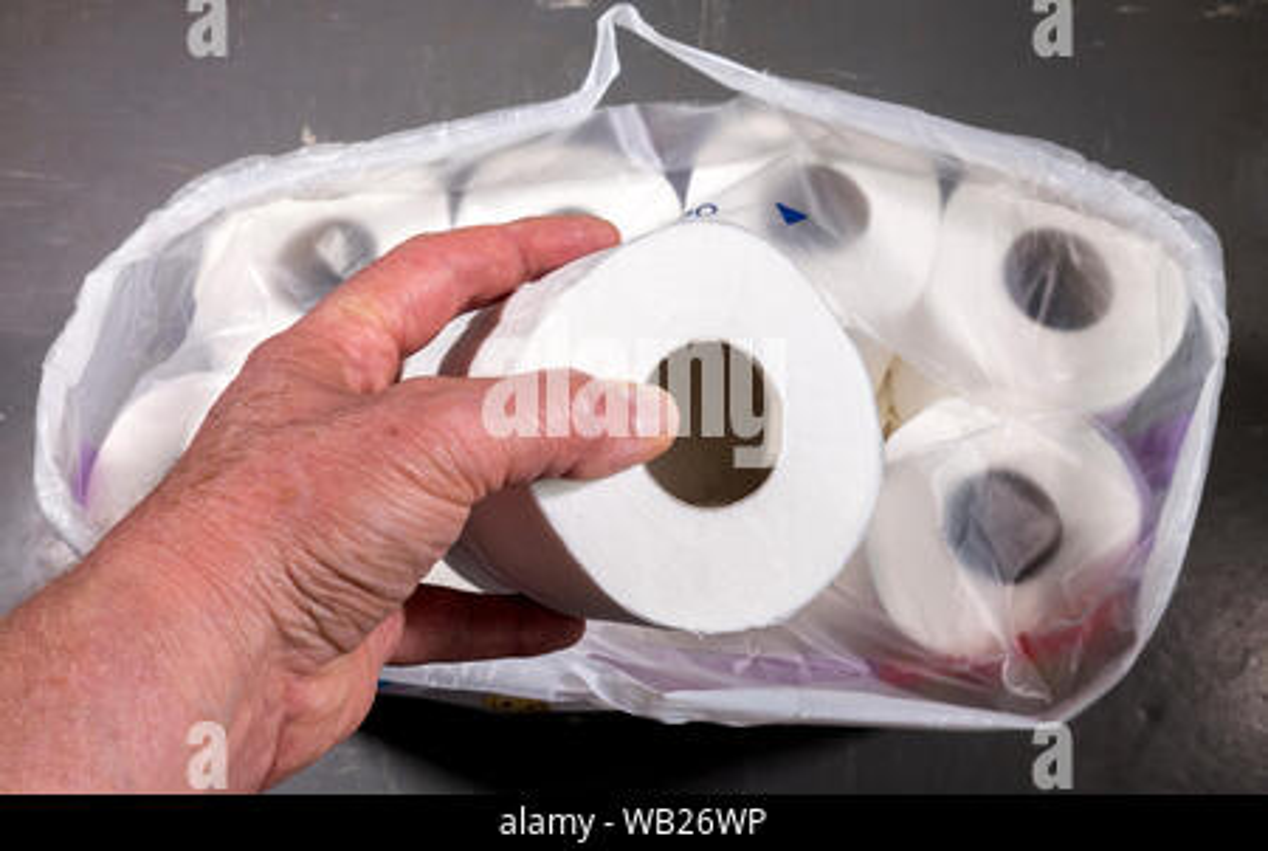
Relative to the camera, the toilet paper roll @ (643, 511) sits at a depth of 42 cm.
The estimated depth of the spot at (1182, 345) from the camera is 58 cm.
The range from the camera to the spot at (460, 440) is 41 cm.
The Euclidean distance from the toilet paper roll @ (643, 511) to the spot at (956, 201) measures 25 cm.
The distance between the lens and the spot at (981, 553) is 59 cm.
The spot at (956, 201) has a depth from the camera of 61 cm.
